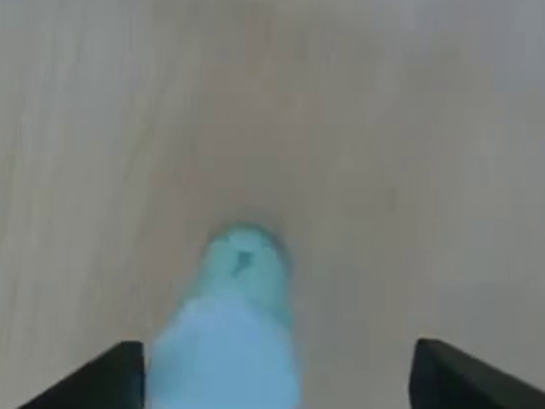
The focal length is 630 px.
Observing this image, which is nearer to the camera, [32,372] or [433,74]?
[433,74]

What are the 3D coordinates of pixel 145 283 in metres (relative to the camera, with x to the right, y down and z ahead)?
(-0.034, 0.021, 0.166)

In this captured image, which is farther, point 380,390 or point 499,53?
point 380,390

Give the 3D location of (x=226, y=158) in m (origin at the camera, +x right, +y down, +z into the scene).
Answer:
(-0.012, -0.011, 0.157)

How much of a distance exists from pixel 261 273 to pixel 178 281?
41 mm

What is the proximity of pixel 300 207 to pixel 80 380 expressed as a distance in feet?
0.281

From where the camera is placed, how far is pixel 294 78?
0.501ft

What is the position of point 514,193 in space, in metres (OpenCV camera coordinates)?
(0.058, -0.002, 0.159)

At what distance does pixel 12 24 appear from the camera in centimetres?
15.0

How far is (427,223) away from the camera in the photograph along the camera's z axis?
0.527 feet

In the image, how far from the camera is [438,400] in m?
0.093

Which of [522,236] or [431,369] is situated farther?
[522,236]

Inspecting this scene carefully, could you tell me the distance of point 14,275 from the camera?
6.51 inches

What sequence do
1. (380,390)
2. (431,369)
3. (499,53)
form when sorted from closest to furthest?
(431,369) < (499,53) < (380,390)

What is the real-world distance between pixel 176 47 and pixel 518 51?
0.256ft

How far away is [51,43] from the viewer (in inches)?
5.96

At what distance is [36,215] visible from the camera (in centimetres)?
16.1

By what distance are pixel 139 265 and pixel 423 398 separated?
89 mm

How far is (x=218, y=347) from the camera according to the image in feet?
0.332

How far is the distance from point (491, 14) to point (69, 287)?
0.402 ft

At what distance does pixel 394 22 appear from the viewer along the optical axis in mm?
149

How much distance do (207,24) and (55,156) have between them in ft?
0.164

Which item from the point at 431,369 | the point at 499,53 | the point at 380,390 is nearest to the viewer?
the point at 431,369
